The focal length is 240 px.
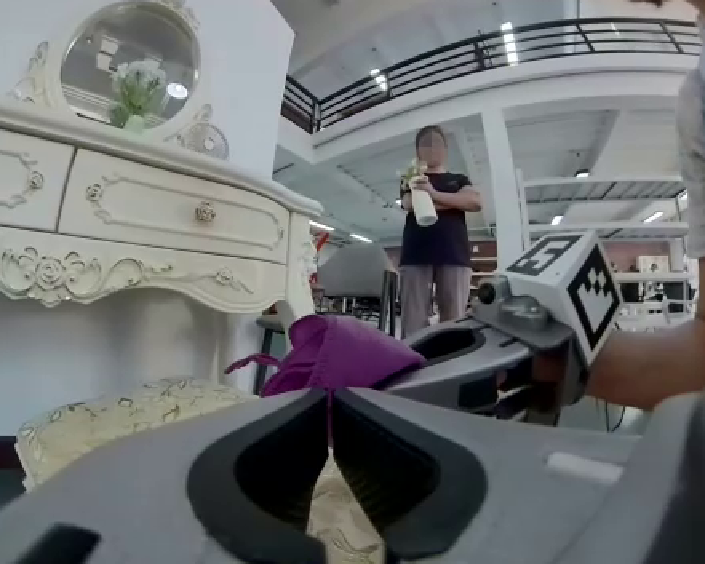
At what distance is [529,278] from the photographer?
154 mm

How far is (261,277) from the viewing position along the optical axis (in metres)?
0.42

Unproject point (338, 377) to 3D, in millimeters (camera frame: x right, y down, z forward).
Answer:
(-8, 55, 133)

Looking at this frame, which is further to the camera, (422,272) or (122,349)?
(422,272)

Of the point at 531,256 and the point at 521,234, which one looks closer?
the point at 531,256

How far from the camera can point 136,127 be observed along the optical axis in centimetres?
40.8

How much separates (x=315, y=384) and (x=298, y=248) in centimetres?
43.0

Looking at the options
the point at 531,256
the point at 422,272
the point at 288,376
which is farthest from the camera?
the point at 422,272

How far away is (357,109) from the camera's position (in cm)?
311.3

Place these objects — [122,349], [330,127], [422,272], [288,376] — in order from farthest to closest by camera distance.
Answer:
[330,127]
[422,272]
[122,349]
[288,376]

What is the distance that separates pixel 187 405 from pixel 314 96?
4.40 meters

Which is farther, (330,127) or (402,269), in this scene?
(330,127)

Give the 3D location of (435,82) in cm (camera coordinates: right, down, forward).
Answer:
(107.7, -244.4, 239.4)

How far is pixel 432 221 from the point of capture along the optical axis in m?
1.05

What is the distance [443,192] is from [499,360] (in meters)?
1.18

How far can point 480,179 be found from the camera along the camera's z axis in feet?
11.53

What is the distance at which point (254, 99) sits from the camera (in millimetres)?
832

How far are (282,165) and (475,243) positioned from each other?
400.7 centimetres

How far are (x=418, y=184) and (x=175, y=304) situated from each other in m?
1.10

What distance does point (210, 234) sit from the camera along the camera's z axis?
33.8 cm

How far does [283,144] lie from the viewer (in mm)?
2760

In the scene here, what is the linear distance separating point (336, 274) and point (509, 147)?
6.744ft

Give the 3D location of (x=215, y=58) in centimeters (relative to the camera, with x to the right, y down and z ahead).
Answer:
(-51.3, -86.8, 62.7)
